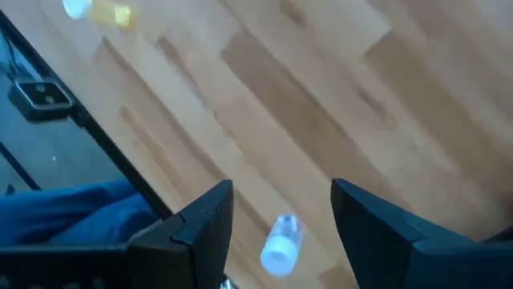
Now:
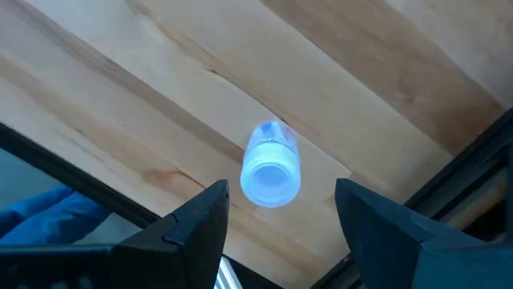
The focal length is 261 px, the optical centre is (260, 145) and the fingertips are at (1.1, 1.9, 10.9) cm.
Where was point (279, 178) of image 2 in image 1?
[283, 261]
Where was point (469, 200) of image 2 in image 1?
out of view
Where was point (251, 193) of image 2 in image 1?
[266, 265]
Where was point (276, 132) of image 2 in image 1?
[291, 225]
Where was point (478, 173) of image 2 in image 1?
out of view
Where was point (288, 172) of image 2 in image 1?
[290, 261]
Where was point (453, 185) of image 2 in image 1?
out of view
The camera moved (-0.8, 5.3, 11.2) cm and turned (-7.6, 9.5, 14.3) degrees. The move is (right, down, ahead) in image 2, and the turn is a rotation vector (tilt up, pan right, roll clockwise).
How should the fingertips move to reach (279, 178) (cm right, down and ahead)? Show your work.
Same point in image 1: (283, 261)
Lens distortion: small
Without the rotation = (283, 261) rotated by (7.6, -9.5, -14.3) degrees = (262, 218)
Shift in y = 218 - 178 = 40 px
Pixels from centre = 218 - 145 = 73 px
Depth = (focal length × move down - pixels from centre × move ahead) / shift = (261 × 5.3 - 73 × 11.2) / 40 = (1383.3 - 817.6) / 40 = 565.7 / 40 = 14.1 cm
Right of the camera = (x - centre x) × depth / focal length = (279 - 260) × 14.1 / 261 = 1.0 cm
Down from the camera = (y - centre y) × depth / focal length = (178 - 145) × 14.1 / 261 = 1.8 cm
Offset = (right, down, depth) - fingertips = (1.0, 1.8, 14.1) - (1.1, 1.9, 10.9) = (-0.1, -0.1, 3.2) cm
Between the fingers? no
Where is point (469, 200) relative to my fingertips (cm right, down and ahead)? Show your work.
Same point in image 1: out of view, so can't triangulate
Depth by eye ≈ 19.2 cm
Right of the camera = (x - centre x) × depth / focal length = (469 - 260) × 19.2 / 261 = 15.4 cm
Down from the camera = (y - centre y) × depth / focal length = (200 - 145) × 19.2 / 261 = 4.0 cm
Offset = (right, down, depth) - fingertips = (15.4, 4.0, 19.2) - (1.1, 1.9, 10.9) = (14.3, 2.1, 8.3) cm
Between the fingers? no
